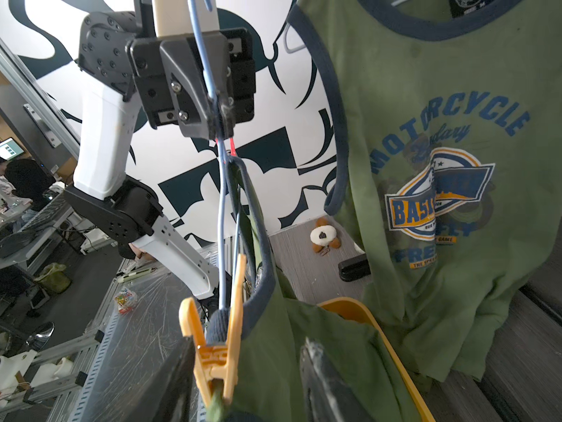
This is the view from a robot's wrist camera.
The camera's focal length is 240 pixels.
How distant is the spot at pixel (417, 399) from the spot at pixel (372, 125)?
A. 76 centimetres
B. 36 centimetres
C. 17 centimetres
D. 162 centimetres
B
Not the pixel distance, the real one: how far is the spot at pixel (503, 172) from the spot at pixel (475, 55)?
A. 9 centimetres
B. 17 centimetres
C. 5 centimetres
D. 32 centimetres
B
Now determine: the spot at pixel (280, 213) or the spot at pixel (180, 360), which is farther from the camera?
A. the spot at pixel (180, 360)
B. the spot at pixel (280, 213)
B
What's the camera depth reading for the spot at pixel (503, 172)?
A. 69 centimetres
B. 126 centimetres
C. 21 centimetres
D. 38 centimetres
D
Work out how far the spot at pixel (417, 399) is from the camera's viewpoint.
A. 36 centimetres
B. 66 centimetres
A
